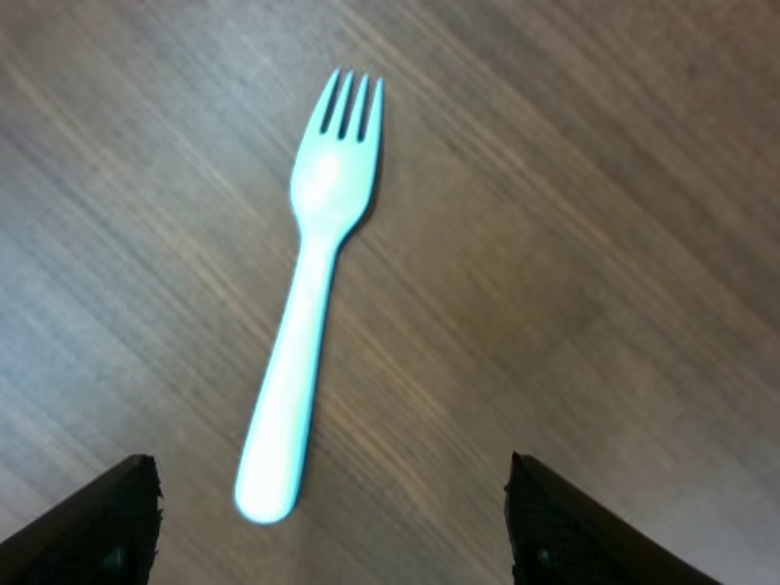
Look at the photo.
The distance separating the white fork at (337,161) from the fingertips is 4.2 in.
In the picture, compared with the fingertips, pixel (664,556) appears lower.
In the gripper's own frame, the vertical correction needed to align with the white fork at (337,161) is 1.4 in up.
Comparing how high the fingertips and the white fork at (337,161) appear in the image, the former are lower.
